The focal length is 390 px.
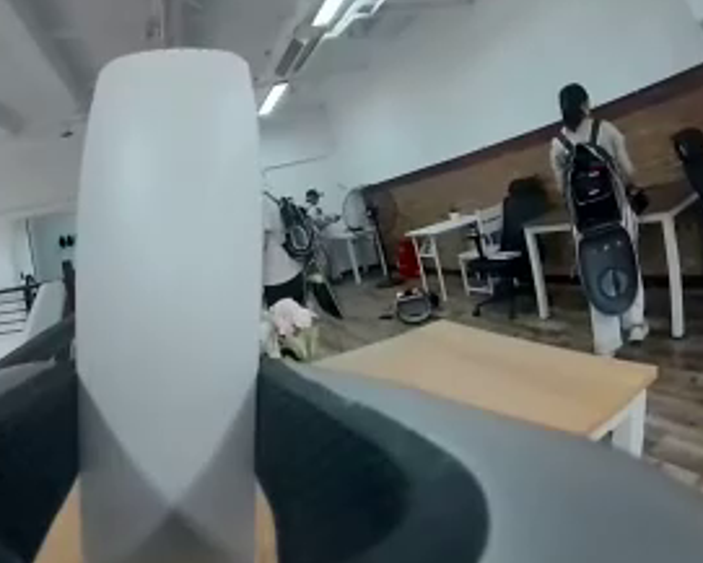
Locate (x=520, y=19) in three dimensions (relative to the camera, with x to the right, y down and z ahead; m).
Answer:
(1.644, -2.075, 3.117)

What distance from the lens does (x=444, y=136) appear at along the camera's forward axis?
14.848 ft

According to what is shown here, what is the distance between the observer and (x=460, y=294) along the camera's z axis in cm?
448.3

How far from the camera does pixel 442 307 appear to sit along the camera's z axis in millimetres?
4251

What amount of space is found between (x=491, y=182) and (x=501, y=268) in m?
1.06

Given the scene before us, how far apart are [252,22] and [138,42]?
1346 millimetres

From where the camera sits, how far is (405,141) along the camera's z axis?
5135 mm

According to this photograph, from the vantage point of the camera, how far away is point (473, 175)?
4.45m

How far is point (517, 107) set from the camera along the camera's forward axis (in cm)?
359.3

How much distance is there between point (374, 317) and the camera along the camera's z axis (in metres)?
4.40

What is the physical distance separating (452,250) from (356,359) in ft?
12.92

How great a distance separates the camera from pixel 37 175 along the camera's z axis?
4.34 m

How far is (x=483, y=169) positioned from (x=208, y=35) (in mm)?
3332

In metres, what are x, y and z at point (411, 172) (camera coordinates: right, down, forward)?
(0.826, -1.378, 5.320)

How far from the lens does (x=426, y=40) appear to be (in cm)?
409.0

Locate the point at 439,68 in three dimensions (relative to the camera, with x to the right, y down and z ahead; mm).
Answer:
(1105, -2204, 4136)
